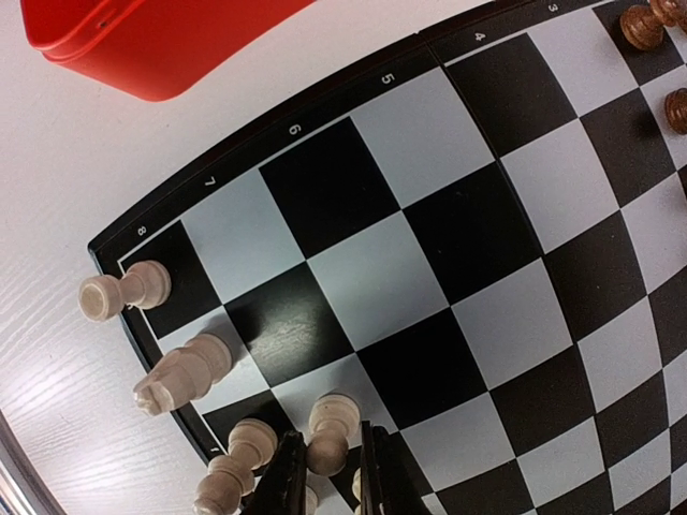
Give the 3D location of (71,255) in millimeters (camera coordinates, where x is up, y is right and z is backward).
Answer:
(1, -123, -141)

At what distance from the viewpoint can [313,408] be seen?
0.110 metres

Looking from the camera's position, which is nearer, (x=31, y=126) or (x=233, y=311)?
(x=233, y=311)

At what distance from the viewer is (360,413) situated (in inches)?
4.40

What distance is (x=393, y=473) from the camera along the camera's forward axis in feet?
0.227

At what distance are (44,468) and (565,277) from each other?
31.2cm

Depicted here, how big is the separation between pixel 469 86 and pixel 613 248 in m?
0.068

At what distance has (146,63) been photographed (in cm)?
9.8

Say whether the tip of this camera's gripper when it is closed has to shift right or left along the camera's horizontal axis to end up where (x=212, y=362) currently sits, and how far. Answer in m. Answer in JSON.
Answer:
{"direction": "left", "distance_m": 0.037}

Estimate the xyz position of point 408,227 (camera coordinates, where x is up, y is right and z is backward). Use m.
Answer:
(0.009, 0.021, -0.104)

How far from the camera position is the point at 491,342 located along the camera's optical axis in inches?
4.07

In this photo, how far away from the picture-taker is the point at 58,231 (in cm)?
14.1

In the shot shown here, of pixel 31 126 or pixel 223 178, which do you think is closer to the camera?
pixel 223 178

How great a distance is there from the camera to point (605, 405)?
0.099 metres

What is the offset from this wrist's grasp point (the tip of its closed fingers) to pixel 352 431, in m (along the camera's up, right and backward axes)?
(-0.001, 0.006, -0.011)

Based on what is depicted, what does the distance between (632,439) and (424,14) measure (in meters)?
0.177

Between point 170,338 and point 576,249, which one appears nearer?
point 576,249

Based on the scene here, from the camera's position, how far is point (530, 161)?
9.6 cm

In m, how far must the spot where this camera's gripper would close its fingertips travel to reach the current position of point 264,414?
0.033

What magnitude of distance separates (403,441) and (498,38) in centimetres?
13.3

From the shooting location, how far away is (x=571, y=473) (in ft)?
0.339

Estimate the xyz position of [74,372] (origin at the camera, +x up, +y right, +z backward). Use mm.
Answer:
(-58, -133, -149)

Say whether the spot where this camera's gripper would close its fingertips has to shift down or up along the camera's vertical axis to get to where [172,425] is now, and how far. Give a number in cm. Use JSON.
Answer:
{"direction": "down", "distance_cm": 2.3}
